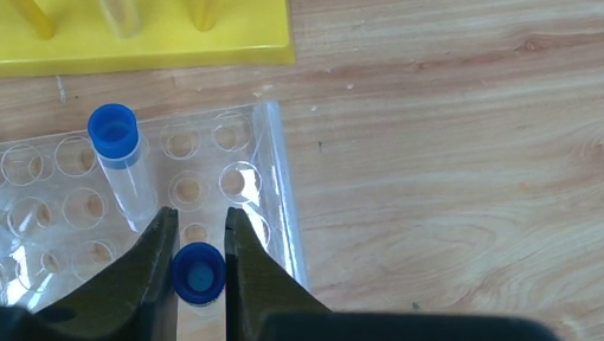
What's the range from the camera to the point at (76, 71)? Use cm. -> The camera is 20.1 centimeters from the point at (76, 71).
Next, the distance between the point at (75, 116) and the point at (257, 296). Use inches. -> Estimated: 6.0 inches.
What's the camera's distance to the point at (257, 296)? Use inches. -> I'd estimate 3.3 inches.
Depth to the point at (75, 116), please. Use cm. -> Maybe 20.2 centimeters.
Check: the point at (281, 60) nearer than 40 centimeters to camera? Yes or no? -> yes
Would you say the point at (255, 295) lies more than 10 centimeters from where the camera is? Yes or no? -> no
